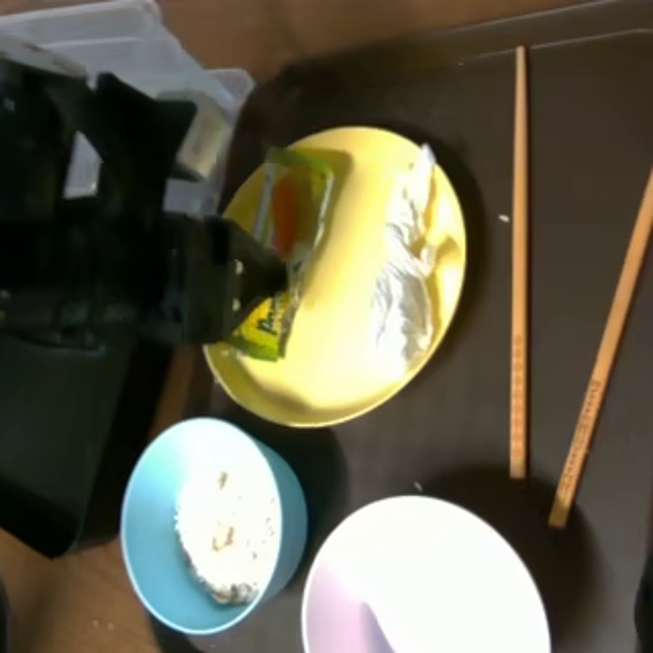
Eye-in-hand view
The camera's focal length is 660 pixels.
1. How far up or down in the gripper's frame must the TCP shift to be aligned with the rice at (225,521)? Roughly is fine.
19cm down
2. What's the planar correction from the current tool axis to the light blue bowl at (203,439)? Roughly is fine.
7cm to the left, 14cm down
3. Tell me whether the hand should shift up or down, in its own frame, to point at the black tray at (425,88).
up
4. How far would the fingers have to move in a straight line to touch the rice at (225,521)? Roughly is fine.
32cm
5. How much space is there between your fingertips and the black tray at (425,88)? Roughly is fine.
37cm
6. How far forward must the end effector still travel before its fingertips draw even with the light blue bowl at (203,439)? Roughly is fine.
27cm
